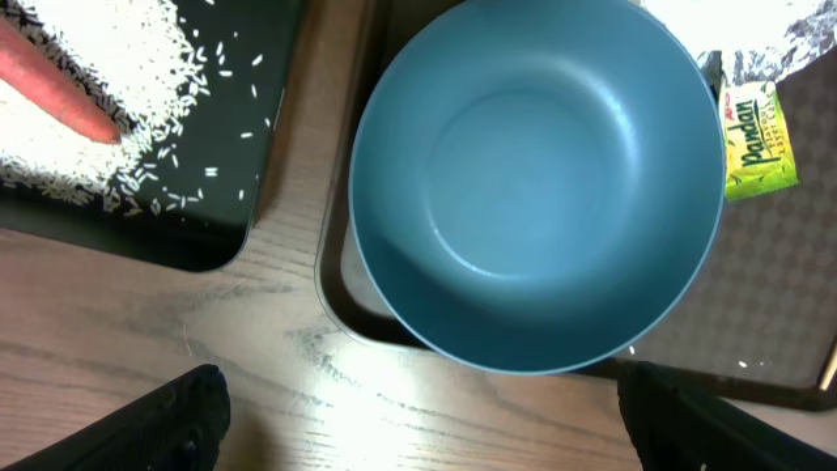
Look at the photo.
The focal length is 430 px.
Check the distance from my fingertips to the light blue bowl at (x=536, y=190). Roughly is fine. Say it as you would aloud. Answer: Twenty centimetres
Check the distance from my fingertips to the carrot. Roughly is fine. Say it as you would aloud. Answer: Twenty-five centimetres
